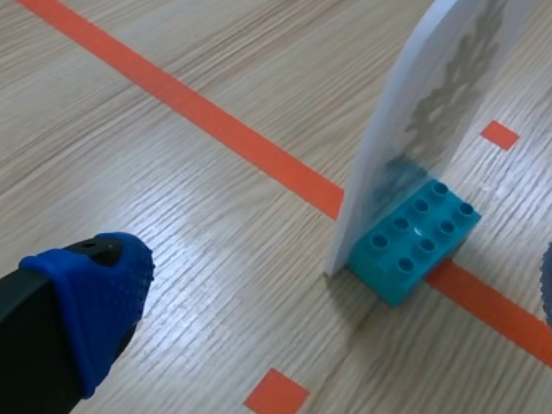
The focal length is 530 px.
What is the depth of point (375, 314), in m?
0.25
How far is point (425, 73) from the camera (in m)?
0.16
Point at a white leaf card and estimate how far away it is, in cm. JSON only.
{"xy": [449, 103], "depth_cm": 20.2}
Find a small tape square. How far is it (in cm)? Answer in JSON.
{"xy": [276, 397], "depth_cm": 22.0}
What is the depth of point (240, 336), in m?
0.23
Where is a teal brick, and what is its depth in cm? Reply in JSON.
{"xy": [416, 241], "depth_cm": 24.8}
